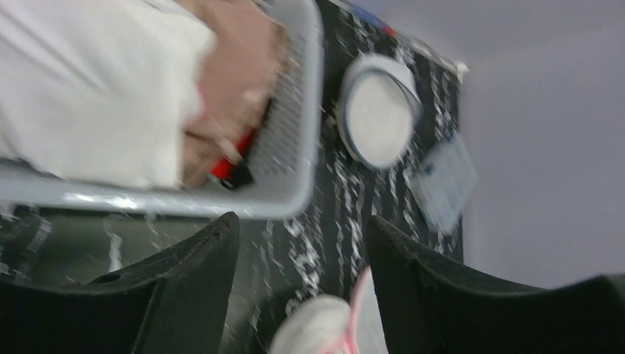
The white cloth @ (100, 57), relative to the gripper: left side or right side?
Pretty sure it's left.

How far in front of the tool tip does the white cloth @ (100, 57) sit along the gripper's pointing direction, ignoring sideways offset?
122 mm from the fingertips.

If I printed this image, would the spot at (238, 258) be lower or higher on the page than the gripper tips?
In the image, the spot at (238, 258) appears lower than the gripper tips.

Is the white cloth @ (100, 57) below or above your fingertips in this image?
The white cloth @ (100, 57) appears above the fingertips in the image.

